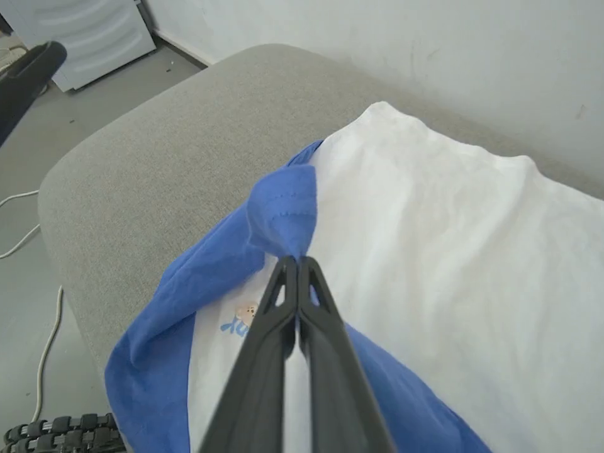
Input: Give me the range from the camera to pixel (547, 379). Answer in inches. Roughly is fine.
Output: 8
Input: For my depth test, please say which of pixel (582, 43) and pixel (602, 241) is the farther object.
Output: pixel (582, 43)
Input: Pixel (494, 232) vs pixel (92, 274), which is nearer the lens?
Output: pixel (494, 232)
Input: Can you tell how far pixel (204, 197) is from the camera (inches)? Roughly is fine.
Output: 13
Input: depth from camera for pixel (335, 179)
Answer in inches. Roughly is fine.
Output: 12
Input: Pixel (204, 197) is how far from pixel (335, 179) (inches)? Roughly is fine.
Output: 6
